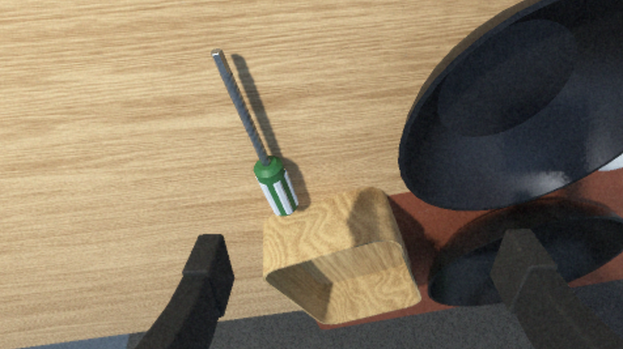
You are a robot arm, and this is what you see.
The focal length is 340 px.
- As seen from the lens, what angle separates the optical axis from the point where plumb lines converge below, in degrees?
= 49
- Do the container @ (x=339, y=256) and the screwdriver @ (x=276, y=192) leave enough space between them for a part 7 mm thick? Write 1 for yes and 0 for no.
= 1
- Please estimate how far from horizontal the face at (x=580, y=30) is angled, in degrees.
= 36
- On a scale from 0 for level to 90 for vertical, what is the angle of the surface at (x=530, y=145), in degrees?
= 45
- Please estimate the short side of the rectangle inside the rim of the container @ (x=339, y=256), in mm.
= 101
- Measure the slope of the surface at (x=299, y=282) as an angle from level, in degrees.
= 90
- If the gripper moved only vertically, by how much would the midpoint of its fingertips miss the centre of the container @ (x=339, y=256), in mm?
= 179
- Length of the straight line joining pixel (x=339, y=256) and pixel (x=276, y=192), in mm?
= 140
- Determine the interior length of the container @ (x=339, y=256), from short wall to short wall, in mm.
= 149
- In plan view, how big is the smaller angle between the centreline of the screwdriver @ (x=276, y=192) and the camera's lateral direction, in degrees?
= 79
